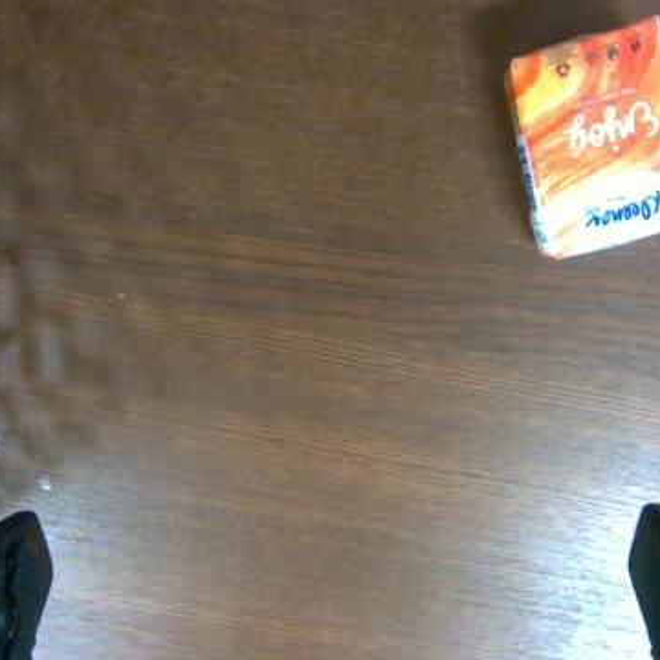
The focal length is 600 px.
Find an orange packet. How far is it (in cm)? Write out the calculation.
Position in the image: (589, 90)
Endpoints: (581, 36), (616, 244)
Size in pixels = sqrt((616 - 581)^2 + (244 - 36)^2) = 211 px
Actual size ≈ 7.5 cm
Distance from the camera = focal length * actual size / size in pixels = 600 * 7.5 / 211 = 21.3 cm
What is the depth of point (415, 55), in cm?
23.9
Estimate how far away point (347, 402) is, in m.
0.277
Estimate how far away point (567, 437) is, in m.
0.273
